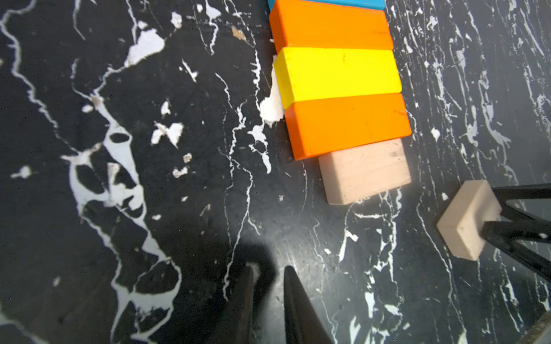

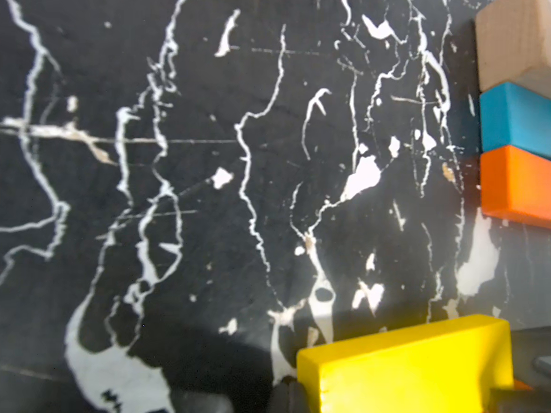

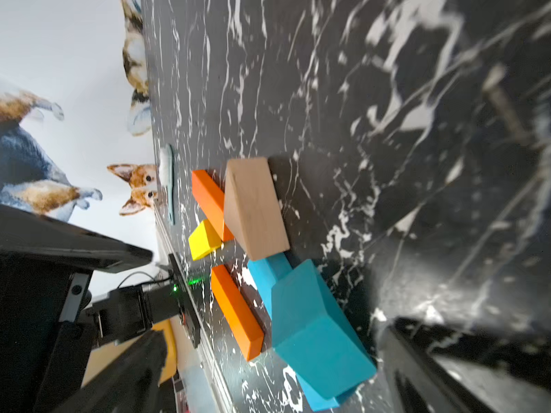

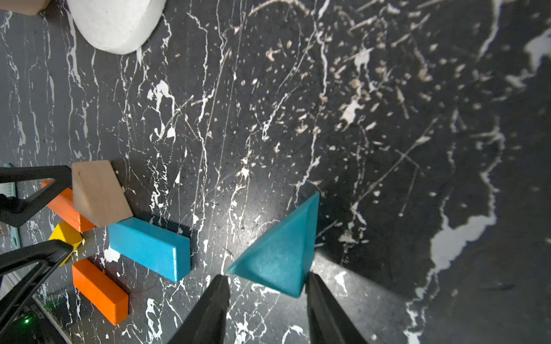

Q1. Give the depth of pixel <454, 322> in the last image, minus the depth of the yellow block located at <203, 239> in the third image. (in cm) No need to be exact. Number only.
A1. -16

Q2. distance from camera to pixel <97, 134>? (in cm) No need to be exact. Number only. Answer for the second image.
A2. 9

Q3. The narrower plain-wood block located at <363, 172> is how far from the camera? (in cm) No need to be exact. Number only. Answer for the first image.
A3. 11

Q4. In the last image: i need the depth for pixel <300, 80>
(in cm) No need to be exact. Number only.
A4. 10

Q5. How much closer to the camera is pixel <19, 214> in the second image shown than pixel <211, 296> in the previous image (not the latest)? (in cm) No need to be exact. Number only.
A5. 24

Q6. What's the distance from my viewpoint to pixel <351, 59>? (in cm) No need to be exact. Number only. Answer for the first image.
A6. 12

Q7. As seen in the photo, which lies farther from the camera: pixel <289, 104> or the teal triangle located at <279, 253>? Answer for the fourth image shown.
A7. pixel <289, 104>

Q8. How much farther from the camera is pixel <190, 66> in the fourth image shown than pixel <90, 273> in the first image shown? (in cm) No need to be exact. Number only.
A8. 5

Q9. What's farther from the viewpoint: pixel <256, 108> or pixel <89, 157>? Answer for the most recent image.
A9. pixel <89, 157>

